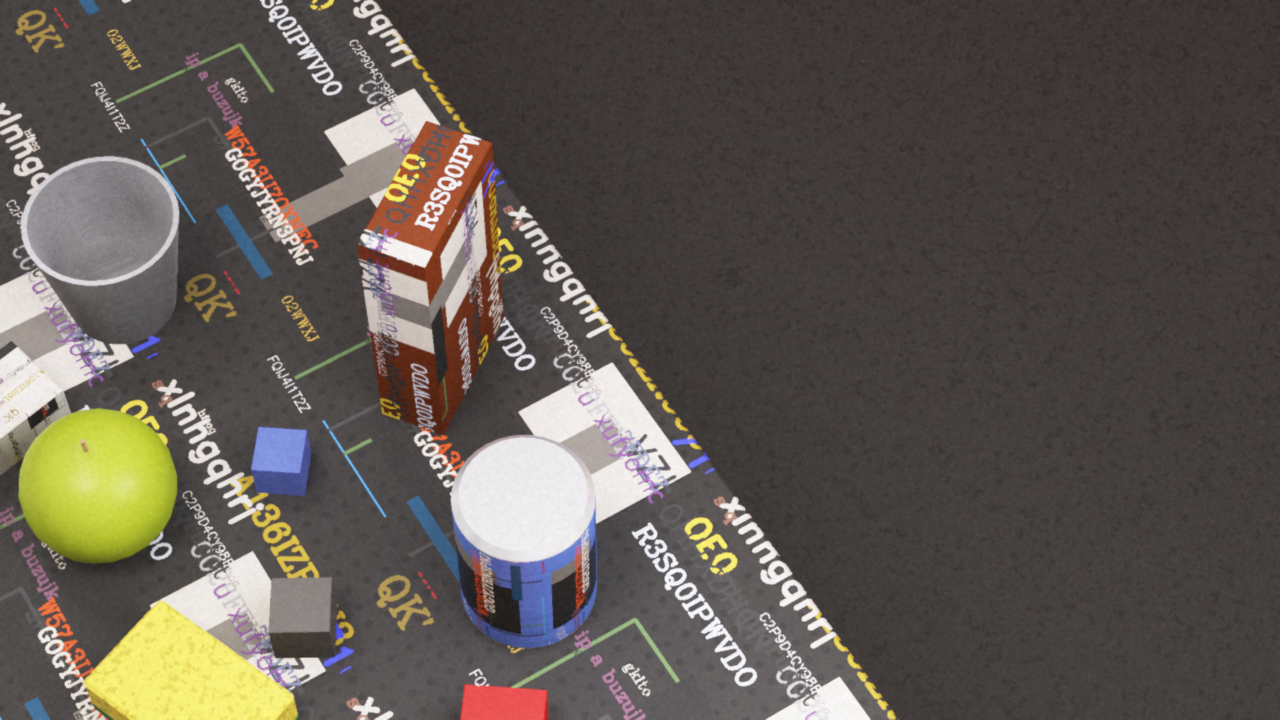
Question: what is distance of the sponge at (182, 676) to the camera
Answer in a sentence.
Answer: The sponge at (182, 676) is at a depth of 1.36 m.

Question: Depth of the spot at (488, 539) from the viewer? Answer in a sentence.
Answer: The photo places the spot at (488, 539) at a depth of 1.31 m.

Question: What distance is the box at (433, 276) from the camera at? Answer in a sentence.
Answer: In this image, the depth of the box at (433, 276) is roughly 1.35 m.

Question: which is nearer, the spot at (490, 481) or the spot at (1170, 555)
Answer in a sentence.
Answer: Between the spot at (490, 481) and the spot at (1170, 555), the one closer to the camera is the spot at (490, 481).

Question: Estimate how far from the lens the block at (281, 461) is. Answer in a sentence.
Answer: The range from the camera to the block at (281, 461) is 1.43 m.

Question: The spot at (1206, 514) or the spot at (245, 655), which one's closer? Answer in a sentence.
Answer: The spot at (245, 655) and the spot at (1206, 514) differ in depth, and the closer of them is the spot at (245, 655).

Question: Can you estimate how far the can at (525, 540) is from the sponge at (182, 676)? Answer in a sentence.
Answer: The distance separating the sponge at (182, 676) and the can at (525, 540) is roughly 0.20 m.

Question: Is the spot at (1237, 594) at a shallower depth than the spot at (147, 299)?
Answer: no

